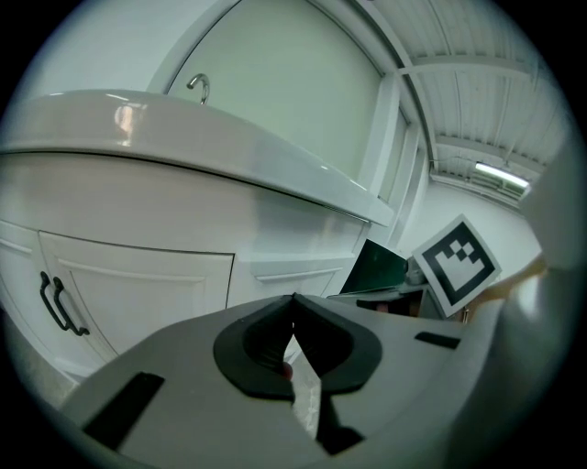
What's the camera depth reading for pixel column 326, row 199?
Close to 17.2 centimetres.

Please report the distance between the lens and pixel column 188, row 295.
Approximately 15.7 centimetres.

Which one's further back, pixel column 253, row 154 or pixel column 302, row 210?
I think pixel column 302, row 210.

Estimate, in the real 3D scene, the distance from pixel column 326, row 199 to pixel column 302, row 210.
Estimated: 4.6 centimetres.

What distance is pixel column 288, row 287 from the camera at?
Pixel column 288, row 287 sits about 25.9 centimetres away.

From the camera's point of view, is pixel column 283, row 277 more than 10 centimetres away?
Yes.

